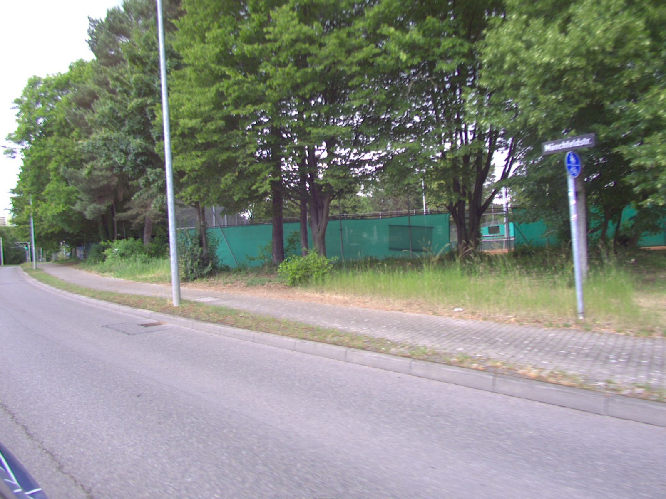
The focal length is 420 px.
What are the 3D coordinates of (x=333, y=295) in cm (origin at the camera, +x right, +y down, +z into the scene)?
(1, 111, 1041)

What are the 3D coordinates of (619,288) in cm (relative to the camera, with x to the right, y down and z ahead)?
(526, 70, 769)

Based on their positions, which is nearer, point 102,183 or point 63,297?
point 63,297

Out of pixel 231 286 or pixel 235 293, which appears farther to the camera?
pixel 231 286

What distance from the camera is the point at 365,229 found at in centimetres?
1839

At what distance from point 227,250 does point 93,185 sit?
40.3 ft

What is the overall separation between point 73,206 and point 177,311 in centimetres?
2301

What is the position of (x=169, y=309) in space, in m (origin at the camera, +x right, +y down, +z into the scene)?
(-3.89, 1.38, 9.83)

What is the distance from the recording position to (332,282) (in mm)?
10826

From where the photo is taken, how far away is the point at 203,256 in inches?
628

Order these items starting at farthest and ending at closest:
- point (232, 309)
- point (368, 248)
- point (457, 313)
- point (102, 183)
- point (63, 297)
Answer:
point (102, 183) > point (368, 248) > point (63, 297) > point (232, 309) > point (457, 313)

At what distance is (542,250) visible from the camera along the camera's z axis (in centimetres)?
1621

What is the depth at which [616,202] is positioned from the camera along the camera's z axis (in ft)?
39.8

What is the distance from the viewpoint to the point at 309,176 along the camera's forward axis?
13.9 meters

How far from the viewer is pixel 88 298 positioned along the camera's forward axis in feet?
43.0

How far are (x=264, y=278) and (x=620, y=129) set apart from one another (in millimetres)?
10589

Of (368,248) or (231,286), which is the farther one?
(368,248)

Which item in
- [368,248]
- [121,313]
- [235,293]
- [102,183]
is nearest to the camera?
[121,313]

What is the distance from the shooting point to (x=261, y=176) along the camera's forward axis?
12.9m

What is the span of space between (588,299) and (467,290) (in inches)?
96.7

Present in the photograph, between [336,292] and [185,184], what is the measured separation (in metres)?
7.15

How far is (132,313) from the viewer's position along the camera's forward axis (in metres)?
10.3

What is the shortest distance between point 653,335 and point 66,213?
106 feet
